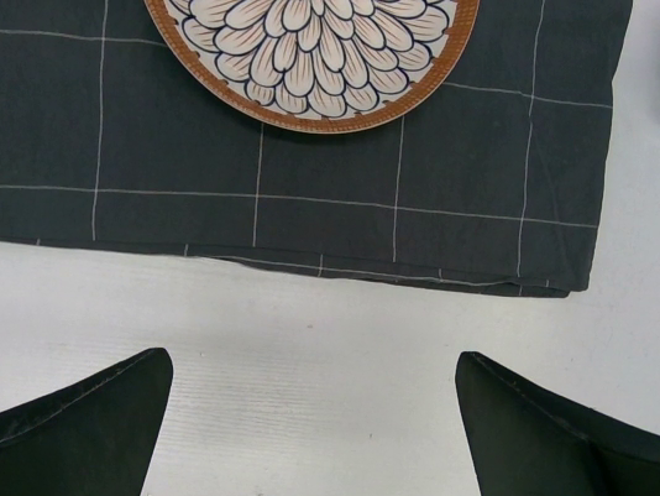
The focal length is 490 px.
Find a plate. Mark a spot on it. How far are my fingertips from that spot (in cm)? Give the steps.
Where the fingertips would meet: at (313, 360), depth ≈ 14.9 cm
Plate: at (324, 67), depth ≈ 30.8 cm
Forward = object depth - fingertip depth = 30.8 - 14.9 = 15.9 cm
Right of the fingertips ≈ 0.1 cm
Down from the fingertips ≈ -16.9 cm
Total distance = √(forward² + right² + down²) = √(15.9² + 0.1² + (-16.9)²) = 23.2 cm
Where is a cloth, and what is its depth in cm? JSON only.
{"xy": [82, 139], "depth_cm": 28.6}
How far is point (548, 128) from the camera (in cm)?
35.0
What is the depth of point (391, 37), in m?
0.314
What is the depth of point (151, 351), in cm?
13.8
